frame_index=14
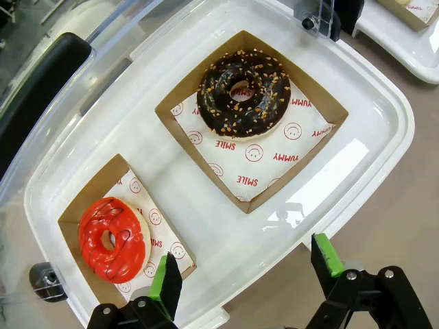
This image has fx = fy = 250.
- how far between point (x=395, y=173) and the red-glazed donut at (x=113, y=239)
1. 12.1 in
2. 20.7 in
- 1
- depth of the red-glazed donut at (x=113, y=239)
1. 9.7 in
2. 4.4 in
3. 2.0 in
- 1
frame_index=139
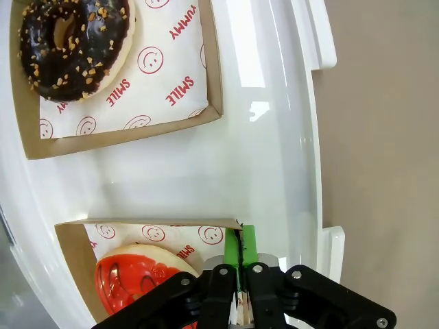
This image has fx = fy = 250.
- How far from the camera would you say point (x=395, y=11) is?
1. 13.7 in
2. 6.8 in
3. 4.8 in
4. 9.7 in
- 3
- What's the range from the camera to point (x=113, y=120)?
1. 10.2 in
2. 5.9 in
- 2
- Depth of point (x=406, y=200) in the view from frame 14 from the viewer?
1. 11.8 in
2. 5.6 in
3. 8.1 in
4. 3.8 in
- 3
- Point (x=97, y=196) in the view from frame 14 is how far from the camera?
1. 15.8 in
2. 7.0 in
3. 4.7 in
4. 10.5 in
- 4
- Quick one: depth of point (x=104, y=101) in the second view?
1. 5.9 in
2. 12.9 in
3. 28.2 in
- 1
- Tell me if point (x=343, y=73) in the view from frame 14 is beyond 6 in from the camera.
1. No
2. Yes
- 2
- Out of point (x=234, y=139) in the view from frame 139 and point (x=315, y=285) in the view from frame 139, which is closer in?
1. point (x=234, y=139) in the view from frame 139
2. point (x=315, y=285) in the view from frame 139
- 2
